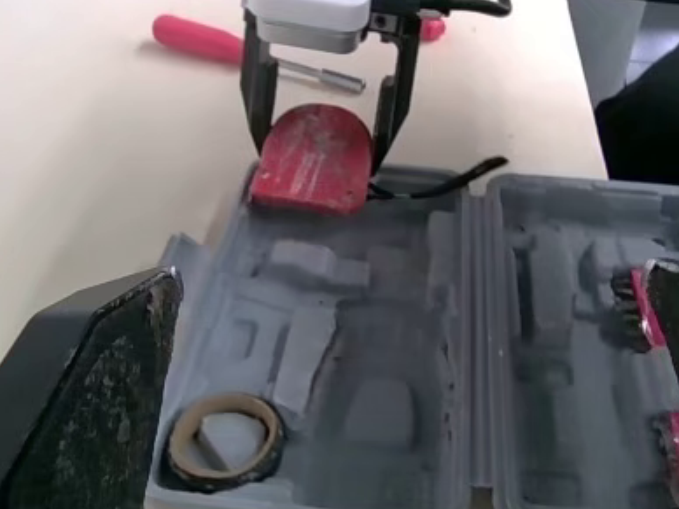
Question: how far away is point (x=312, y=294) from the camera in this shot
(Unit: inches)
Answer: 12.0 inches

Question: Kindly provide the distance between point (x=496, y=273) and the red-handled screwdriver @ (x=217, y=37). (Unit: inches)
Answer: 11.5 inches

Question: What's the range from the camera to the red-handled screwdriver @ (x=217, y=37) (inches)?
Answer: 19.3 inches

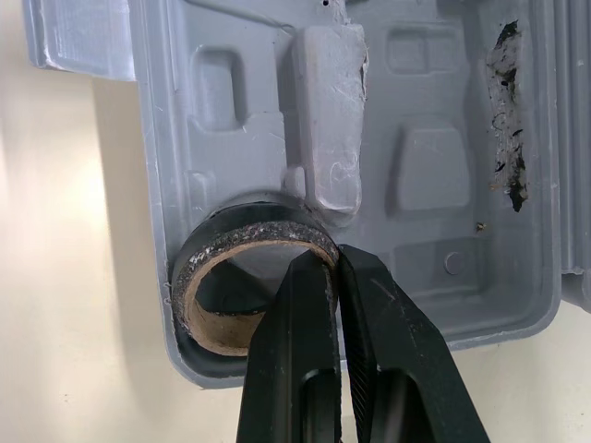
Question: how far away is the tape roll @ (x=198, y=260) from the camera in this shot
(Unit: inches)
Answer: 3.3 inches

Question: Kindly provide the distance between point (x=128, y=410) and the tape roll @ (x=198, y=260). (Unit: inches)
Answer: 2.5 inches

Question: What's the range from the camera to point (x=514, y=37) (inches)?
Answer: 4.2 inches

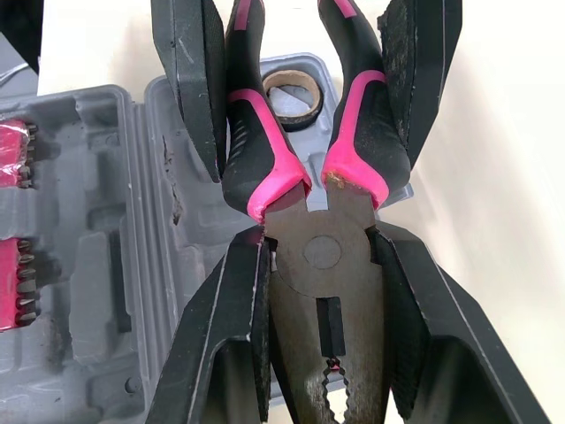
Question: how far away is point (x=231, y=53) from the camera in this shot
(Unit: inches)
Answer: 4.3 inches

Question: Kindly provide the distance between point (x=375, y=179) and the tape roll @ (x=295, y=95). (Unit: inches)
Answer: 6.3 inches

Question: What's the range from the camera to the tape roll @ (x=295, y=95) (inches)?
Answer: 8.9 inches

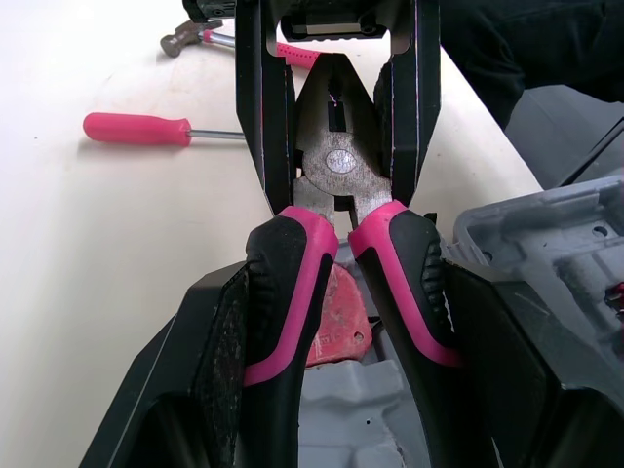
Question: how far away is the pliers @ (x=337, y=160) from the camera in this shot
(Unit: inches)
Answer: 4.2 inches

Question: Kindly provide the distance between point (x=280, y=94) and the pliers @ (x=337, y=160). (Unit: inches)
Answer: 0.9 inches

Question: What's the range from the camera to the hammer @ (x=180, y=39) (inches)?
Answer: 15.0 inches

